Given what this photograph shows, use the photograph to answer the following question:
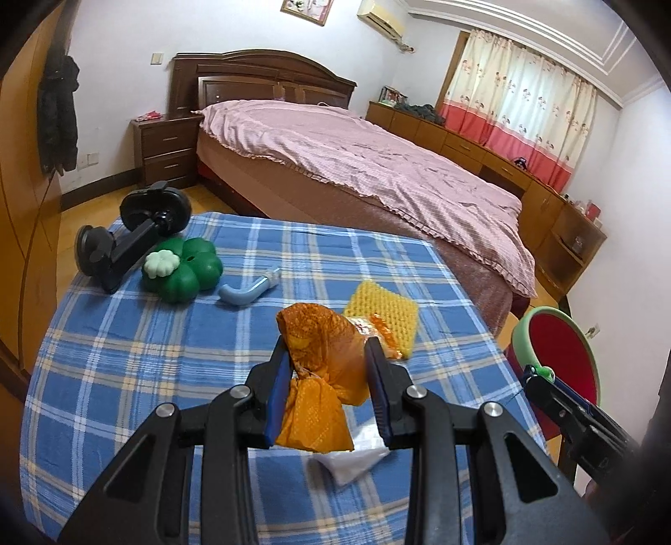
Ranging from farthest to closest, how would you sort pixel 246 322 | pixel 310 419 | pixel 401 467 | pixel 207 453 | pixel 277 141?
pixel 277 141
pixel 246 322
pixel 401 467
pixel 310 419
pixel 207 453

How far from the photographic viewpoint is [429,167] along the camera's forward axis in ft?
4.46

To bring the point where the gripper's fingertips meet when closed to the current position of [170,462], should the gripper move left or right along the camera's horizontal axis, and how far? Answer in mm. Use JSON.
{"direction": "left", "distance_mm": 42}

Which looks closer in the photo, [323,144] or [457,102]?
[323,144]

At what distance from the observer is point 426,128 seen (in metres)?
2.64

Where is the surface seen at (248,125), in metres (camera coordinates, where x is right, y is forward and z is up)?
(-0.479, 1.225, 0.861)

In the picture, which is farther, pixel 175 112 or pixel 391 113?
pixel 391 113

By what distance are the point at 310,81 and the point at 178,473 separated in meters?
2.81

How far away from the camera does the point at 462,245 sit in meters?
0.72

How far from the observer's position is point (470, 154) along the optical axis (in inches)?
96.40

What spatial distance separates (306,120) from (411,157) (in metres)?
0.81

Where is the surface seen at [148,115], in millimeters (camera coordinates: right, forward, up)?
(-1260, 1153, 1113)

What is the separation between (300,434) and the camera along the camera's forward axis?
0.271ft

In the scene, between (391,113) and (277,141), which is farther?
(391,113)

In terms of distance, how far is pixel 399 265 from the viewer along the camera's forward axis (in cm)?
38.3

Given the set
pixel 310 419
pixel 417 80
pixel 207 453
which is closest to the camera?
pixel 207 453

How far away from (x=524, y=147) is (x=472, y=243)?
9.222ft

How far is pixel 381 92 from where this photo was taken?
2.94 m

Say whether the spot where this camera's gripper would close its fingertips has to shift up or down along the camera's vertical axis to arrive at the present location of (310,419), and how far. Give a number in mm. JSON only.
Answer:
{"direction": "down", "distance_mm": 20}

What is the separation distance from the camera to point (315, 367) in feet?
0.35

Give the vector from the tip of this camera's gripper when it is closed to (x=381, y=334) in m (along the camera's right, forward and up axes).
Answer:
(0.048, 0.112, -0.020)

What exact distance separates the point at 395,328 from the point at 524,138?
3407 mm

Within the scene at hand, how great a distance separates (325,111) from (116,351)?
241.9cm

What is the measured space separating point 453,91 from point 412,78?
2.280ft

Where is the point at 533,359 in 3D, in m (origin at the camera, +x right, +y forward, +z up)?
(0.279, 0.263, -0.114)

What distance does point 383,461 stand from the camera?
0.17 meters

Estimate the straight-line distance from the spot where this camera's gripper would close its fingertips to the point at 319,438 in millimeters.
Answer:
53
